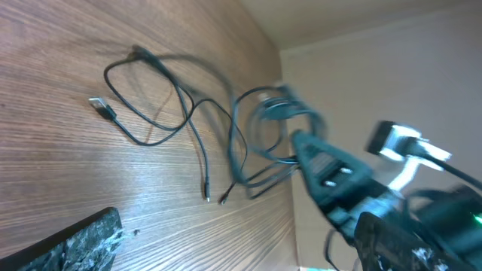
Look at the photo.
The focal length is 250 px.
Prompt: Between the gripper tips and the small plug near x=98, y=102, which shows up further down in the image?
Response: The gripper tips.

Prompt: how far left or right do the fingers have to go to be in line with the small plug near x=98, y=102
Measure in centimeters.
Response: Left by 15.1 centimetres.

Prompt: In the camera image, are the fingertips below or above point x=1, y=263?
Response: Above.

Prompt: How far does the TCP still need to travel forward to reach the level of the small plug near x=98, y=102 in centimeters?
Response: 17.6 centimetres.

